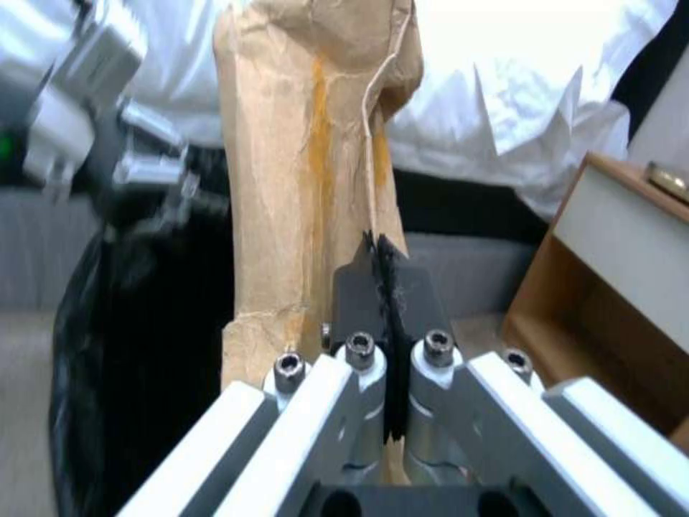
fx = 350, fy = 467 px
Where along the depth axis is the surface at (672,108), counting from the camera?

91.5 centimeters

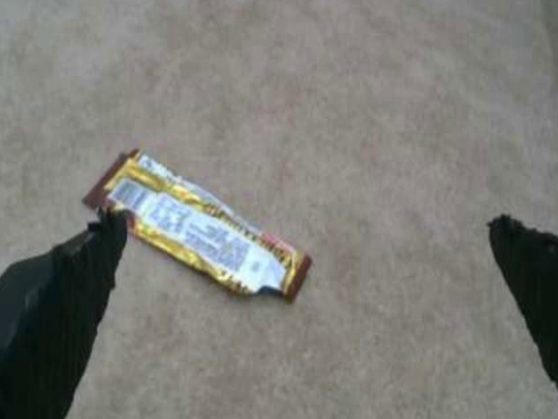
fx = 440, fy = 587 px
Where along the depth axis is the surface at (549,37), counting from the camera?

88.1 centimeters

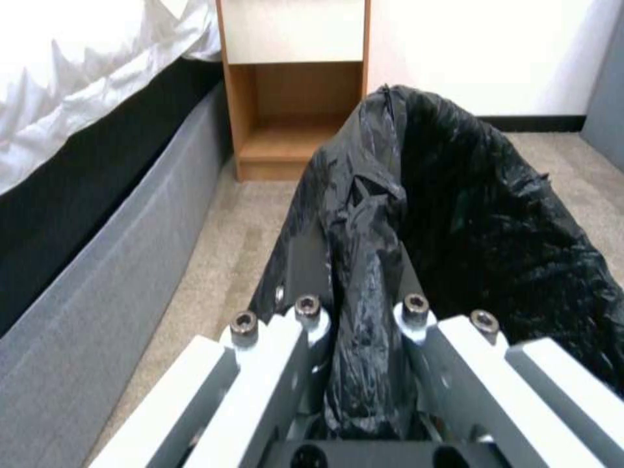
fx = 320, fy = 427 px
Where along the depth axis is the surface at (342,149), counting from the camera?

13.2 centimeters

